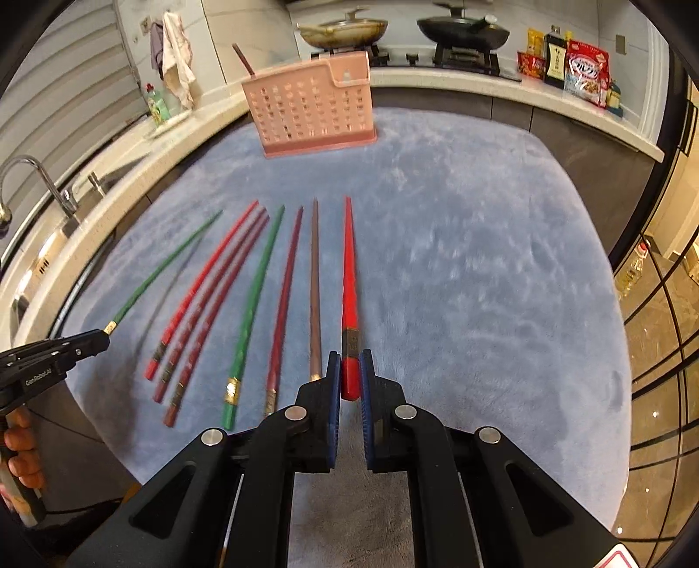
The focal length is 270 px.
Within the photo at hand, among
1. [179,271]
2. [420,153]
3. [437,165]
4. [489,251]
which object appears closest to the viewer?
[489,251]

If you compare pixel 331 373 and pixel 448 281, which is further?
pixel 448 281

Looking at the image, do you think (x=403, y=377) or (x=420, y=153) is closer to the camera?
(x=403, y=377)

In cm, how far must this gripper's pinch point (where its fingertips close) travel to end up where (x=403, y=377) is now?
6.2

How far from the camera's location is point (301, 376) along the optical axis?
0.185 metres

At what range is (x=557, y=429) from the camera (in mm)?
132

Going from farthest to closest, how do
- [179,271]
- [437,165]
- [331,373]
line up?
[437,165] → [179,271] → [331,373]

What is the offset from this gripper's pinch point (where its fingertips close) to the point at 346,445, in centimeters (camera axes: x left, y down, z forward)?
(0.4, 6.1, 2.6)

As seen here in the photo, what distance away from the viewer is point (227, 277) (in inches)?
9.84

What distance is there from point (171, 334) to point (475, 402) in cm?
26.6

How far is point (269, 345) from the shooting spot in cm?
20.2

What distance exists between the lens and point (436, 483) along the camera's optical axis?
49mm

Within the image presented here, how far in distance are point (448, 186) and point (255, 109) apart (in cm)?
30.6

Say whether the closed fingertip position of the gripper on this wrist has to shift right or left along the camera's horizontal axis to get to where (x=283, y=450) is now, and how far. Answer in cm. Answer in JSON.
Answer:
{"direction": "left", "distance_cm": 1.9}

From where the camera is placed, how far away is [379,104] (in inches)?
24.88

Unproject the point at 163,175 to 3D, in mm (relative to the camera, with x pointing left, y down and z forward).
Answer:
(408, -257, 443)

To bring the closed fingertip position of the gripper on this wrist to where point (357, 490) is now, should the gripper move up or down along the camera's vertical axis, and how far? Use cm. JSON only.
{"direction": "down", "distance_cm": 8.6}

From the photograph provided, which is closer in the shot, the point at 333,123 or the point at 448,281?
the point at 448,281

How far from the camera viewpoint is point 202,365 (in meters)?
0.198

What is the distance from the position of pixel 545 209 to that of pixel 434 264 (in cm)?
17.9

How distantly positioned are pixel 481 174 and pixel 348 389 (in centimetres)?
31.8

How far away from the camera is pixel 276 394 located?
17.8 centimetres

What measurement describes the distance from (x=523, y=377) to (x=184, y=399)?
0.264 meters

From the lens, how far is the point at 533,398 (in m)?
0.150

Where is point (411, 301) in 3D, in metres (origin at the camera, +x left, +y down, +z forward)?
(-0.047, 0.006, 0.208)

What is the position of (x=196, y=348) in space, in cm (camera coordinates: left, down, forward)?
(13.5, 4.7, 20.6)

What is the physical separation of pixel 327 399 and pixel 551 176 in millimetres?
420
